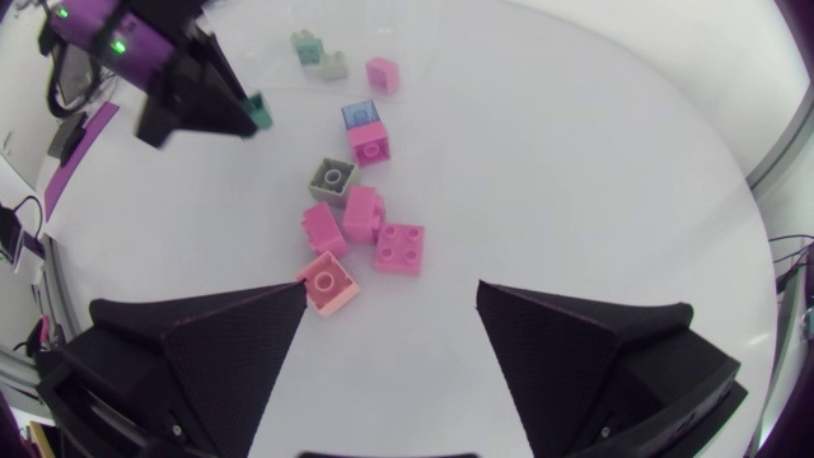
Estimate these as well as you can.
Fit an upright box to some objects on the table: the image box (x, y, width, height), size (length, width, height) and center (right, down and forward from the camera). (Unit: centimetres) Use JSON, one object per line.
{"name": "light pink toy block", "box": [301, 202, 47, 56], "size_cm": [3.4, 2.3, 3.0], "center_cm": [-5.9, 0.6, 20.4]}
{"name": "light pink toy block", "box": [342, 186, 42, 58], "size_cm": [3.3, 2.4, 3.1], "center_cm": [-2.9, -0.8, 20.9]}

